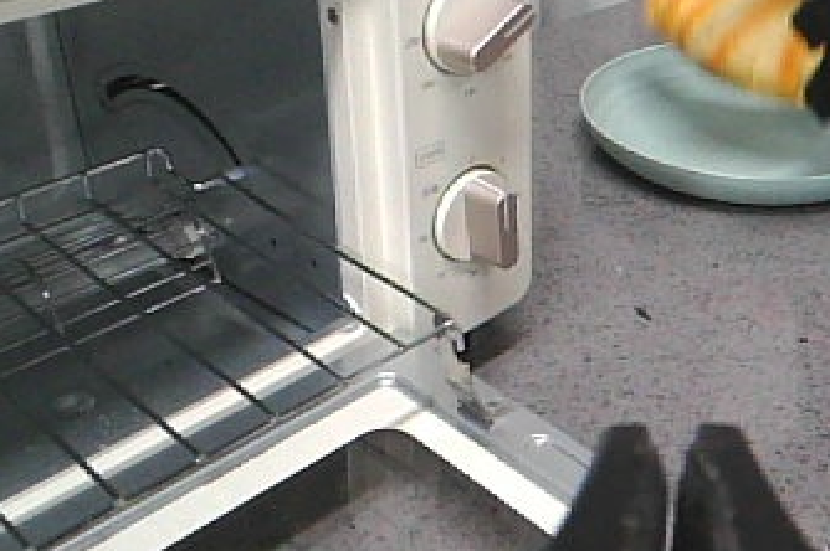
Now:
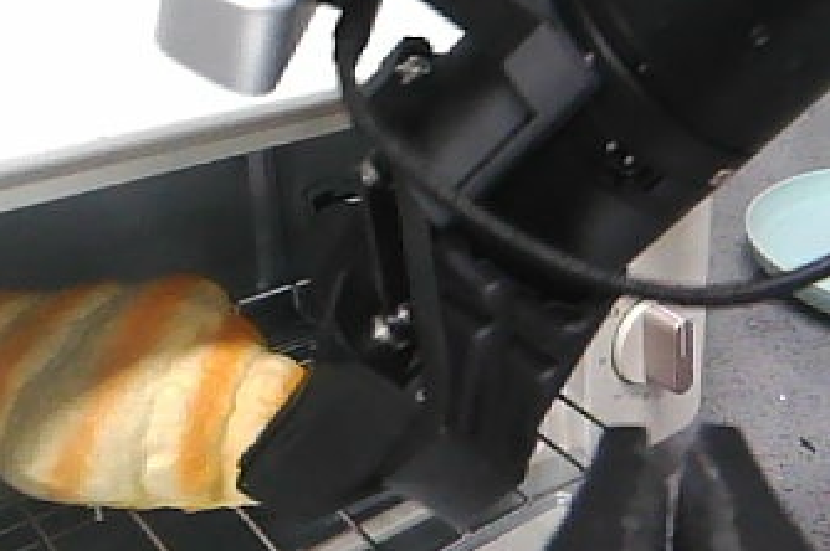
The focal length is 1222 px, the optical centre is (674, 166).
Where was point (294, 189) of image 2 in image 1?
[85, 74]
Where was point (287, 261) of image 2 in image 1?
[85, 153]
